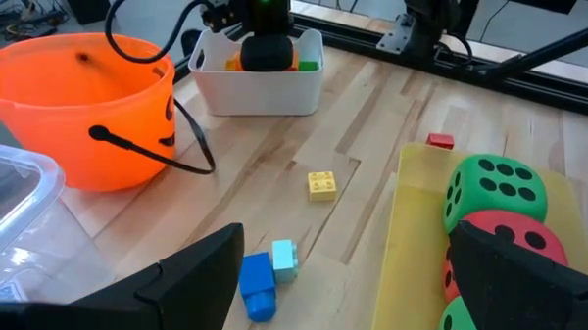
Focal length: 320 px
(1) Compared with the jaws, is the block seen at (258, 290) on the left or the right?
Solution: left
(2) Estimate how much forward motion is left before the fingertips draw level with the yellow tray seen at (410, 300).
Solution: 163 millimeters
(3) Project the fingertip-to-six-dot green die seen at (495, 182) vector onto the approach axis: how long is it?
Solution: 203 millimeters
(4) On which side, left or right, of the fingers is the yellow tray?
Solution: right
(5) Which way in the onboard image, up or down, gets the tool pointing at the white bin seen at (240, 92)?
Solution: up
